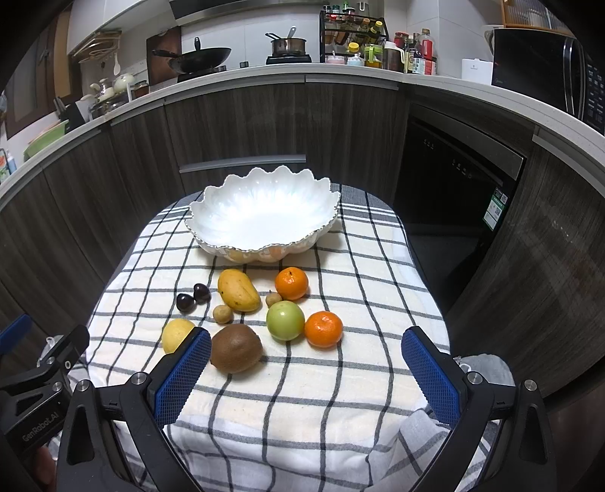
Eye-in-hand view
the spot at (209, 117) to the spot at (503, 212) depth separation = 42.2 cm
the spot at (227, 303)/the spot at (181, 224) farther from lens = the spot at (181, 224)
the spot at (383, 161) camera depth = 89.3 cm
